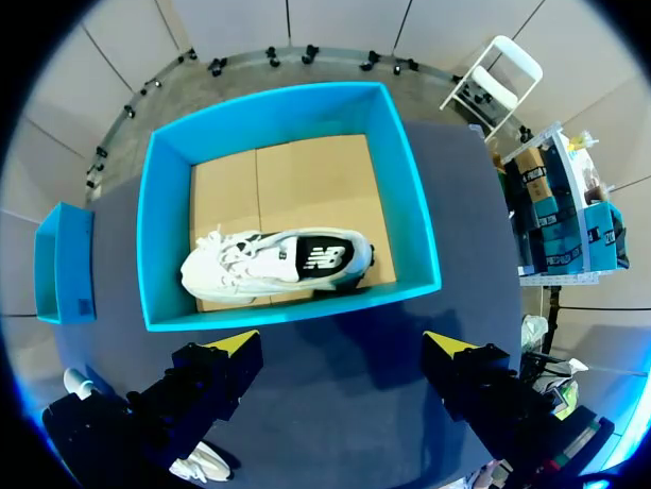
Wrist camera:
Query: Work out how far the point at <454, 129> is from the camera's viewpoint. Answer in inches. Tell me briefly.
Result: The range from the camera to the point at <454, 129> is 16.3 inches.
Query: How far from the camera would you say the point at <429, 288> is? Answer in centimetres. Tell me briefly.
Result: The point at <429, 288> sits 22.3 centimetres from the camera.
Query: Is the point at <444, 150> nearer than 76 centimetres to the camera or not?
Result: Yes
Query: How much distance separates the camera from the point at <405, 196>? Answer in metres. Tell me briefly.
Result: The depth of the point at <405, 196> is 0.276 metres.
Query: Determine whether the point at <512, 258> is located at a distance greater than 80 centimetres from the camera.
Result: No
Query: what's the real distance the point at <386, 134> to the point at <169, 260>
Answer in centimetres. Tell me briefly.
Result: The point at <169, 260> lies at a distance from the point at <386, 134> of about 38.3 centimetres.
